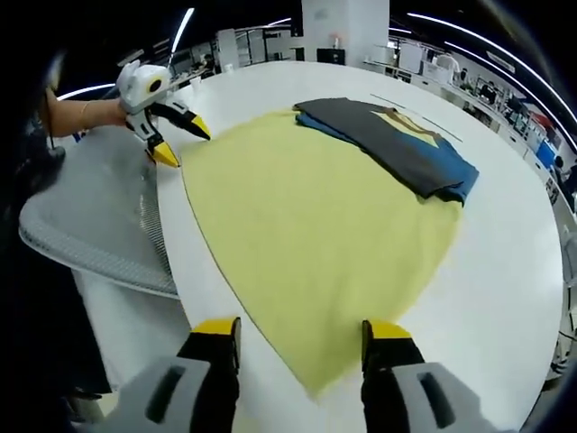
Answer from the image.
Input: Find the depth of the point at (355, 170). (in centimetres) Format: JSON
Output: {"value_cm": 20.3}
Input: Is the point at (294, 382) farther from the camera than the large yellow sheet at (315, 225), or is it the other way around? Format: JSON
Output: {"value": "large yellow sheet at (315, 225)"}
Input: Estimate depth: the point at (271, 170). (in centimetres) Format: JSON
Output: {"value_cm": 20.9}
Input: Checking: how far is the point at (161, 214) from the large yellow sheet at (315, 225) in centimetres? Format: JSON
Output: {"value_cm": 17.7}
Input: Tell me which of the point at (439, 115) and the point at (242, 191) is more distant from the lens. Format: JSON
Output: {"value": "point at (439, 115)"}
